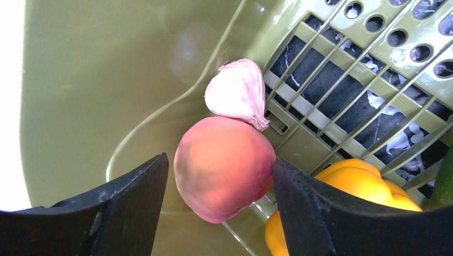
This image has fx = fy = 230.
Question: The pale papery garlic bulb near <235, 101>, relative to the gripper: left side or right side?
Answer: Right.

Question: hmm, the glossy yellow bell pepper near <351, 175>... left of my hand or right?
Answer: Right.

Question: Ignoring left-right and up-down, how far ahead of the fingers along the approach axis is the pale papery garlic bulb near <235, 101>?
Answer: 3.3cm.

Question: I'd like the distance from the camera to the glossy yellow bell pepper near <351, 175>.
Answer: 12.4cm.

